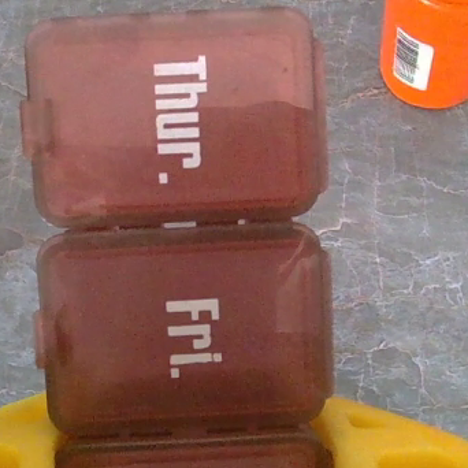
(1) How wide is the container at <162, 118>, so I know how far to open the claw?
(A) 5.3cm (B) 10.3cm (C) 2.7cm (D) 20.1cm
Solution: C
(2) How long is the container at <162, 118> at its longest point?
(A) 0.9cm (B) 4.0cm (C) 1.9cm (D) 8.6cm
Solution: B
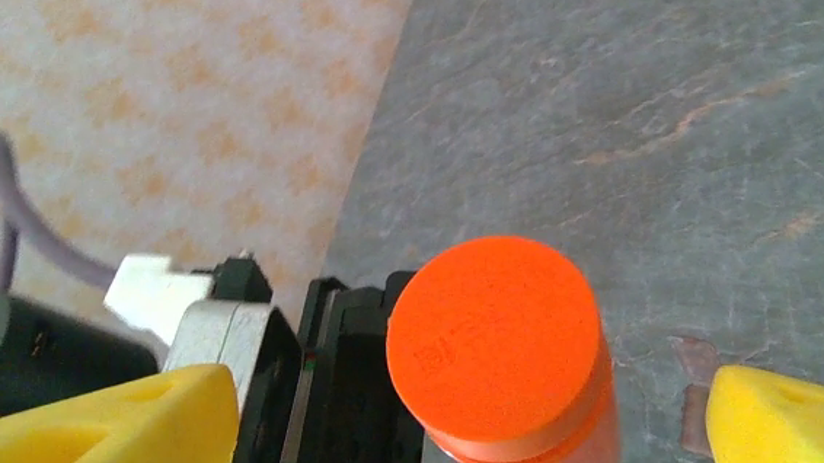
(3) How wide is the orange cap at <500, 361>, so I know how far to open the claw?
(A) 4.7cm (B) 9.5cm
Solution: A
